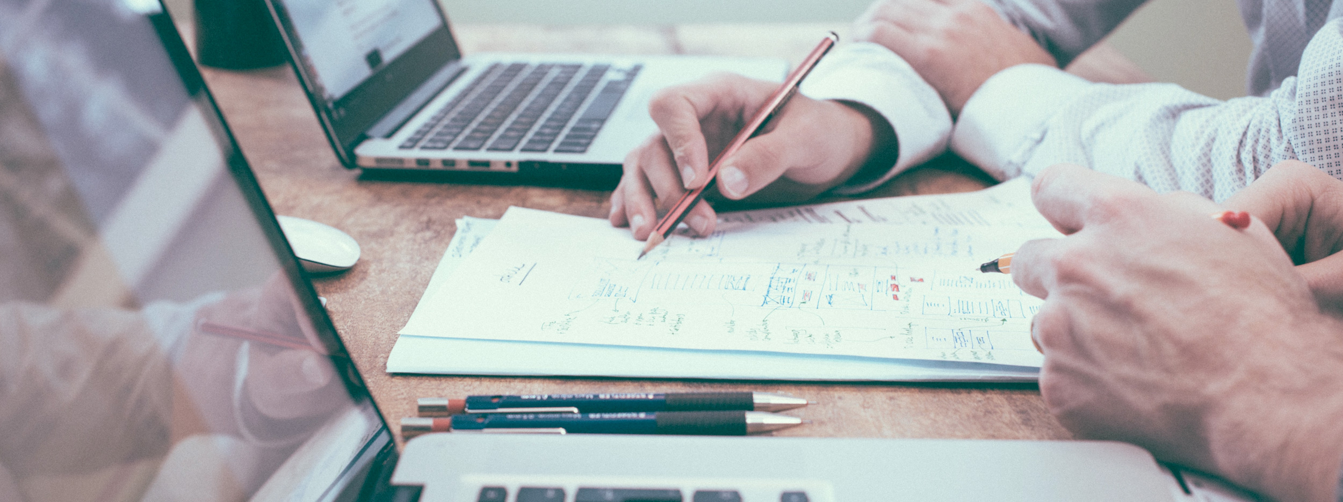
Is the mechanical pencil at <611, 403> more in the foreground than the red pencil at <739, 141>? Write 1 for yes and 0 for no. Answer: 1
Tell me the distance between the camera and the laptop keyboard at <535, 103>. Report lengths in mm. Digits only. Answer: 546
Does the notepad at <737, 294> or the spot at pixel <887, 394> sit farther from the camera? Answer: notepad at <737, 294>
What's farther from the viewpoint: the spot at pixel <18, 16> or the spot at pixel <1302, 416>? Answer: spot at pixel <1302, 416>
